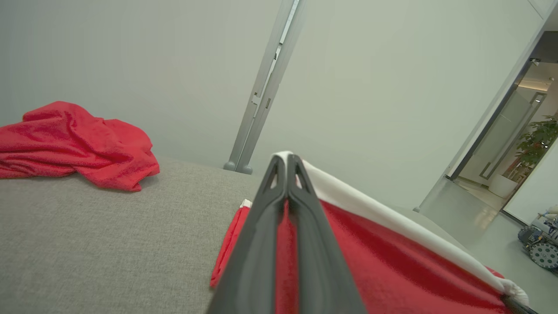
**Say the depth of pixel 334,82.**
0.741 m.

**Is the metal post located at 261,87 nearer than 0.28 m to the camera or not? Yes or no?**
No.

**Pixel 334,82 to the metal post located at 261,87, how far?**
0.254 m.

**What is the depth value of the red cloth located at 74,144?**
0.294 m.

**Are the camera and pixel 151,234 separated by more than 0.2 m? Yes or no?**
Yes.

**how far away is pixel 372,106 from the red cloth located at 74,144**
0.850 m.

